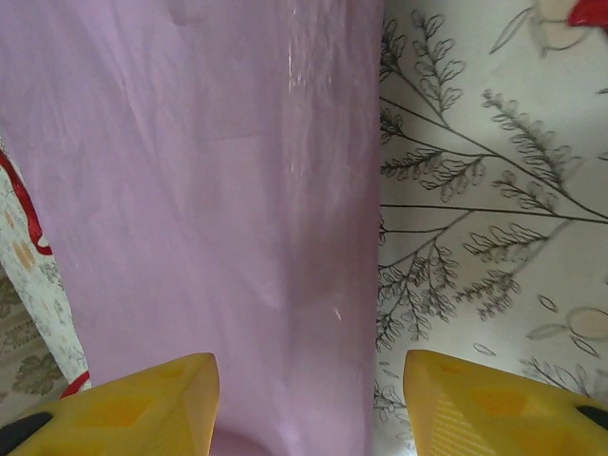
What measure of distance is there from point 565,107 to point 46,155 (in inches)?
8.41

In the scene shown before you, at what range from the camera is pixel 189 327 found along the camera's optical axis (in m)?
0.169

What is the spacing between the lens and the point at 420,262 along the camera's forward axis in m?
0.106

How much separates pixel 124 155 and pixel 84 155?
0.031m

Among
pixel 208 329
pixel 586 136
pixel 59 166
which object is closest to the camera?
pixel 586 136

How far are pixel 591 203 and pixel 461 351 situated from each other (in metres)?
0.055

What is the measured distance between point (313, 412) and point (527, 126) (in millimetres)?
121

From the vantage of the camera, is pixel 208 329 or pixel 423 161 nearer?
pixel 423 161

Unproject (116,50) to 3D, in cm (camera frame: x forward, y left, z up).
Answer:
(13.2, 6.9, 6.4)

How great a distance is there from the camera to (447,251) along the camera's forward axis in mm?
100

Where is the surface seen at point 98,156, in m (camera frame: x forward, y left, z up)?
(0.163, 0.092, 0.032)

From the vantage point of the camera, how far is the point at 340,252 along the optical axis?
0.363ft

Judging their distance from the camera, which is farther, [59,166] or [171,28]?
[59,166]

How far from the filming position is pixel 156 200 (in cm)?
15.0

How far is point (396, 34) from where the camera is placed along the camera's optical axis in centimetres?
8.6

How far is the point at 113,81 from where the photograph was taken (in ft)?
0.460

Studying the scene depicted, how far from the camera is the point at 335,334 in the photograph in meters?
0.123

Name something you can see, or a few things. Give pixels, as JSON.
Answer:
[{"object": "ribbon", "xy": [28, 214]}]
